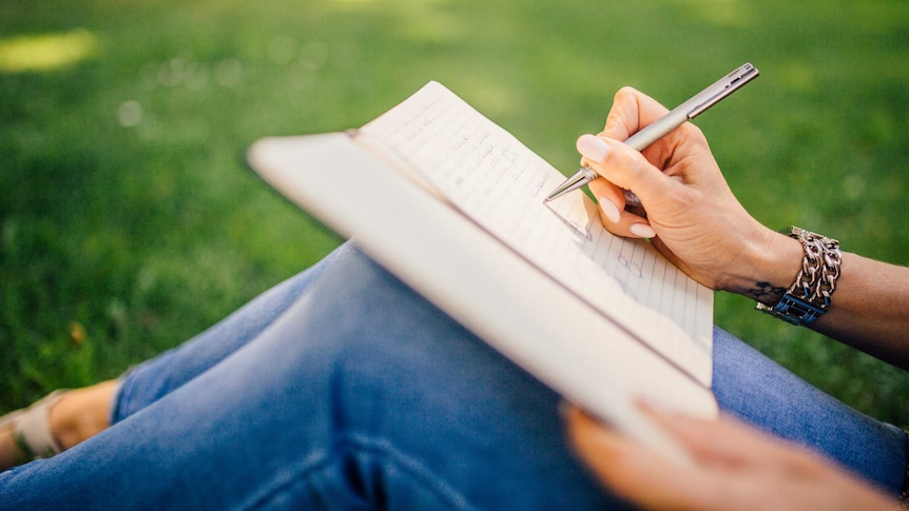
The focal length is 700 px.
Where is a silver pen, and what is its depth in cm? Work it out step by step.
Position in the image: (665, 126)
Edges: (543, 200), (754, 67)
Size in pixels = sqrt((754 - 543)**2 + (200 - 67)**2) = 249 px
Actual size ~ 13.0 cm
Distance from the camera = focal length * actual size / size in pixels = 700 * 13.0 / 249 = 36.5 cm
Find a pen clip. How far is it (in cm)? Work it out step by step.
Position in the image: (726, 87)
Edges: (688, 117), (754, 66)
Size in pixels = sqrt((754 - 688)**2 + (117 - 66)**2) = 83 px
Actual size ~ 4.4 cm
Distance from the camera = focal length * actual size / size in pixels = 700 * 4.4 / 83 = 37.1 cm
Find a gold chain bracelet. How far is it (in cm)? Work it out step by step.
Position in the image: (810, 280)
Edges: (793, 323), (827, 237)
Size in pixels = sqrt((827 - 793)**2 + (323 - 237)**2) = 92 px
Actual size ~ 4.7 cm
Distance from the camera = focal length * actual size / size in pixels = 700 * 4.7 / 92 = 35.8 cm
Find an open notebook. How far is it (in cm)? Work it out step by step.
Position in the image: (508, 253)
Edges: (262, 139), (714, 401)
Size in pixels = sqrt((714 - 262)**2 + (401 - 139)**2) = 522 px
Actual size ~ 19.6 cm
Distance from the camera = focal length * actual size / size in pixels = 700 * 19.6 / 522 = 26.3 cm
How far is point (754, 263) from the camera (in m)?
0.353
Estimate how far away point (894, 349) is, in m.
0.346
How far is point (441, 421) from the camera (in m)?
0.261
